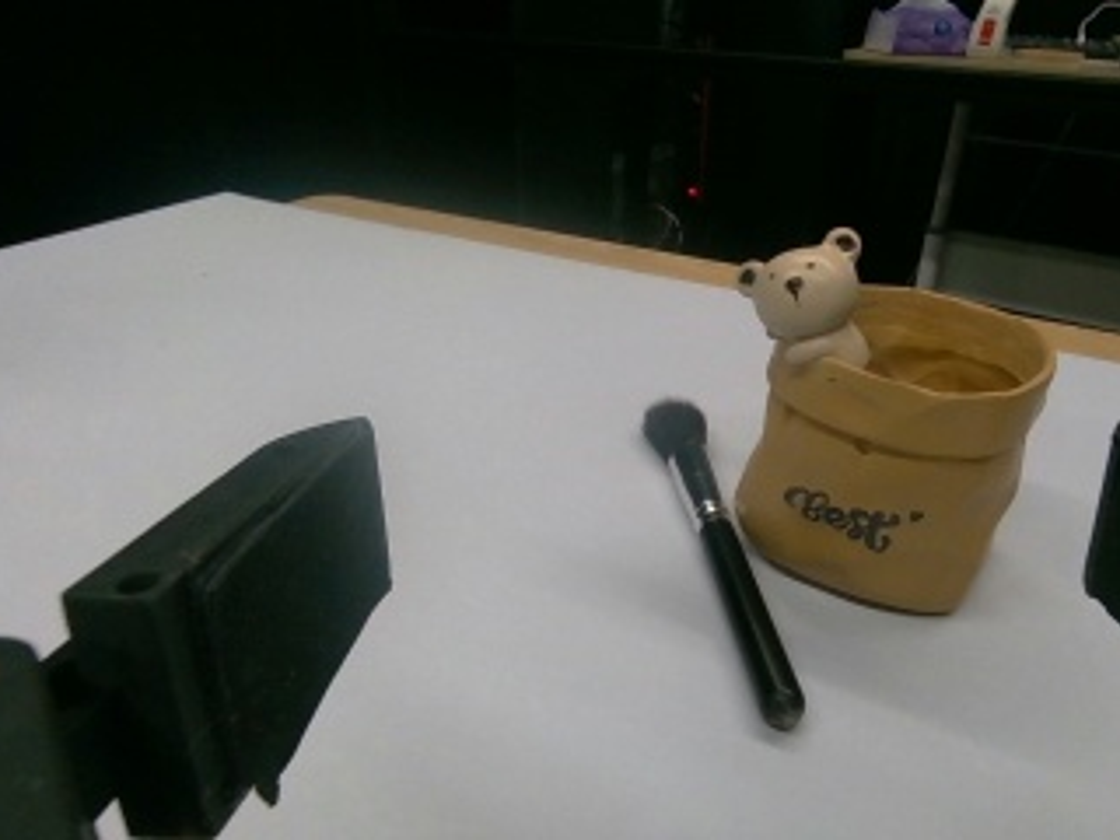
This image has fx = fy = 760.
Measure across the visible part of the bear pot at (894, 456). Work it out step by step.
Physical size ≈ 9.9 cm
Opposite edges: (792, 572), (917, 290)
Size in pixels = √((917 - 792)² + (572 - 290)²) = 308 px
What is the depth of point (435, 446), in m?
0.309
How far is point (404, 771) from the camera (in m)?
0.184
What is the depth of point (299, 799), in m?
0.177
